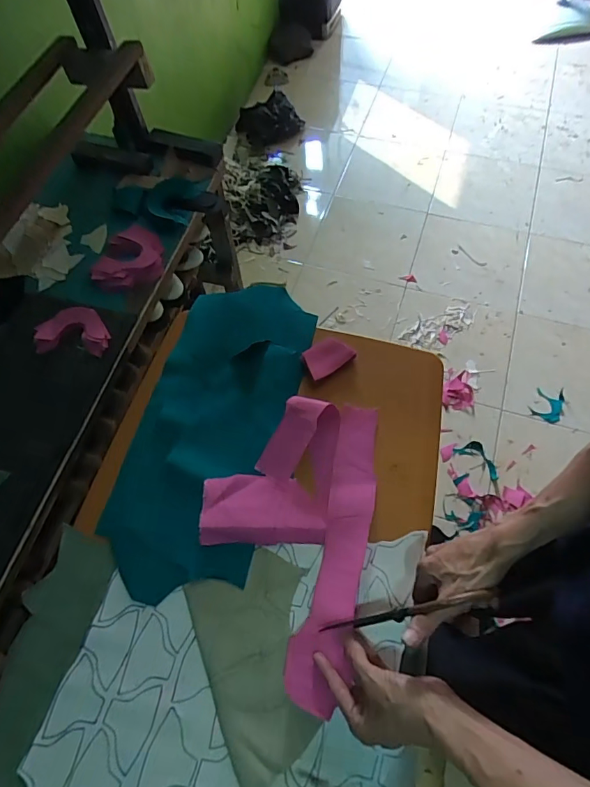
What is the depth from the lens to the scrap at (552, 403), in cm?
146.0
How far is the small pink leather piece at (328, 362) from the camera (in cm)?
72.8
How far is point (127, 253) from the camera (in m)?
0.968
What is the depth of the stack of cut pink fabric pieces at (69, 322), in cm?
88.4
